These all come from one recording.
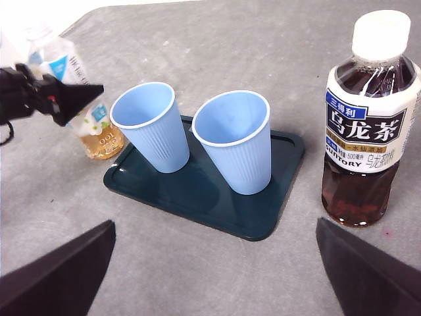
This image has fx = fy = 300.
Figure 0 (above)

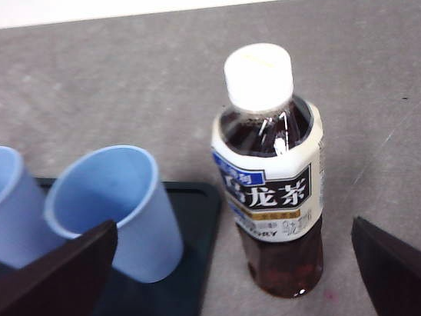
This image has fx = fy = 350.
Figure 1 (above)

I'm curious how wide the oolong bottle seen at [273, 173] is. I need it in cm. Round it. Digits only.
6
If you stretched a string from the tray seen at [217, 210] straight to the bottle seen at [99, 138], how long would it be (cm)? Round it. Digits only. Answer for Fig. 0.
22
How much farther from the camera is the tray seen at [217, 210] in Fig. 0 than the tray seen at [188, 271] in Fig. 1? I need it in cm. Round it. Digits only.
5
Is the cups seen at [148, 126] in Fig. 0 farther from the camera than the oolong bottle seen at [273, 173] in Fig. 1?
yes
